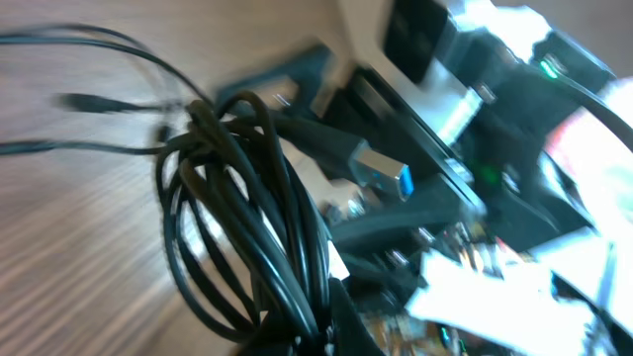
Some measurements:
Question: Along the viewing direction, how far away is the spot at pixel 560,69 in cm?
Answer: 18.2 cm from the camera.

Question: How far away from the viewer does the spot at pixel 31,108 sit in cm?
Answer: The camera is 21.2 cm from the spot at pixel 31,108.

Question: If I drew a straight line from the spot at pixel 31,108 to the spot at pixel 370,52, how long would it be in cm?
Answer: Around 70.9 cm, point to point.

